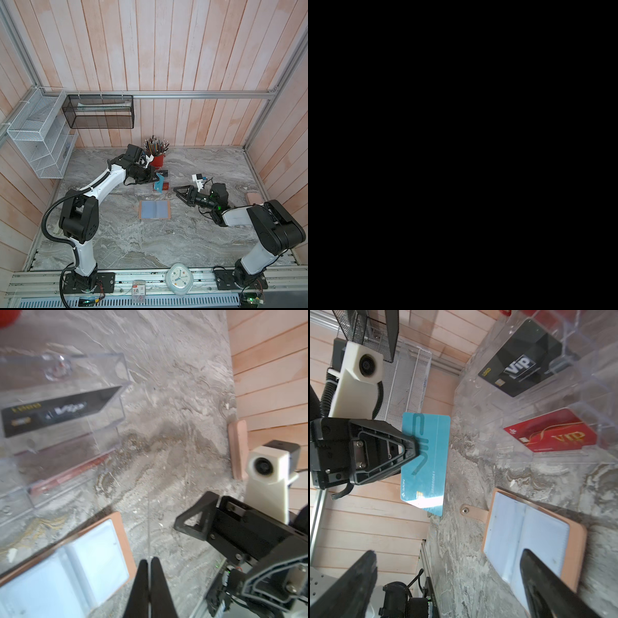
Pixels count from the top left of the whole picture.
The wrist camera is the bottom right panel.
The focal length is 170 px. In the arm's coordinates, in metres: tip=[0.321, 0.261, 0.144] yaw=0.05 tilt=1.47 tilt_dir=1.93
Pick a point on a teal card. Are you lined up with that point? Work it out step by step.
Teal card: pixel (426, 459)
Going straight down, the gripper lands at: (613, 578)
Error right in the picture ≈ -0.012 m
Error up in the picture ≈ 0.080 m
Picture right, in the arm's axes = (cos(yaw), sin(yaw)) = (cos(0.05), sin(0.05)) = (0.999, 0.050)
Picture up, in the arm's axes = (-sin(yaw), cos(yaw)) = (-0.050, 0.999)
Move = error right × picture right + error up × picture up = -0.012 × (0.999, 0.050) + 0.080 × (-0.050, 0.999) = (-0.016, 0.079) m
New position = tip + move = (0.321, 0.261) + (-0.016, 0.079) = (0.305, 0.340) m
Length of the move = √((-0.016)² + 0.079²) = 0.081 m
Lined up (within 0.02 m)? 0.081 ≥ 0.02, so no
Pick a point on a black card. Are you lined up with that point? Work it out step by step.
Black card: pixel (522, 363)
Going straight down, the gripper lands at: (613, 578)
Error right in the picture ≈ 0.070 m, after correcting for the viewing angle (in raw pixels, the point is left of the landing spot)
Error up in the picture ≈ 0.145 m
Picture right, in the arm's axes = (cos(yaw), sin(yaw)) = (cos(0.05), sin(0.05)) = (0.999, 0.050)
Picture up, in the arm's axes = (-sin(yaw), cos(yaw)) = (-0.050, 0.999)
Move = error right × picture right + error up × picture up = 0.070 × (0.999, 0.050) + 0.145 × (-0.050, 0.999) = (0.063, 0.148) m
New position = tip + move = (0.321, 0.261) + (0.063, 0.148) = (0.384, 0.409) m
Length of the move = √(0.063² + 0.148²) = 0.161 m
Lined up (within 0.02 m)? 0.161 ≥ 0.02, so no
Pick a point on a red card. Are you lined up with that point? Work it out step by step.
Red card: pixel (554, 432)
Going straight down, the gripper lands at: (613, 578)
Error right in the picture ≈ 0.038 m, after correcting for the viewing angle (in raw pixels, the point is left of the landing spot)
Error up in the picture ≈ 0.104 m
Picture right, in the arm's axes = (cos(yaw), sin(yaw)) = (cos(0.05), sin(0.05)) = (0.999, 0.050)
Picture up, in the arm's axes = (-sin(yaw), cos(yaw)) = (-0.050, 0.999)
Move = error right × picture right + error up × picture up = 0.038 × (0.999, 0.050) + 0.104 × (-0.050, 0.999) = (0.033, 0.106) m
New position = tip + move = (0.321, 0.261) + (0.033, 0.106) = (0.354, 0.367) m
Length of the move = √(0.033² + 0.106²) = 0.111 m
Lined up (within 0.02 m)? 0.111 ≥ 0.02, so no
